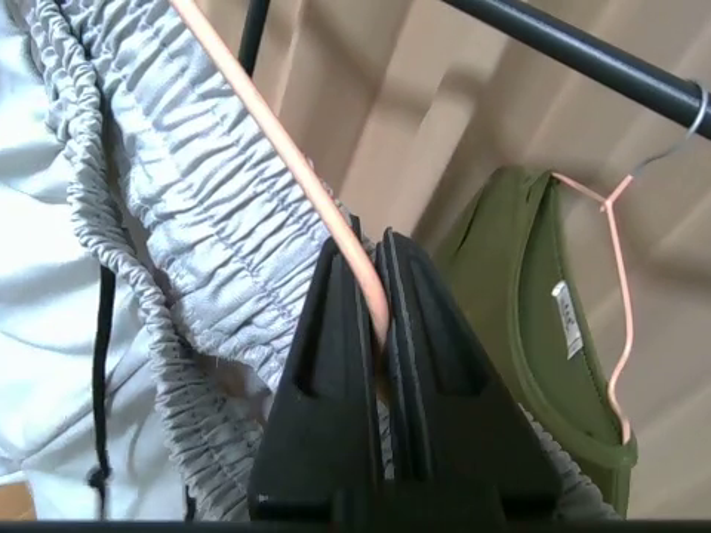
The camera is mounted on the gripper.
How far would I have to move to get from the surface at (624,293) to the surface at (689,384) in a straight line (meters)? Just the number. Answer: 0.153
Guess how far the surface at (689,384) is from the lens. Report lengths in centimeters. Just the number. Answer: 57.2
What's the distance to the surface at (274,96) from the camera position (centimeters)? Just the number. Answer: 70.5
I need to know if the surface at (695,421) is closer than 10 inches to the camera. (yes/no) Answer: No
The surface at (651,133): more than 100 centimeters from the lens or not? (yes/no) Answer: No
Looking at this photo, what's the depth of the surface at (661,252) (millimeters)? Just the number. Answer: 513
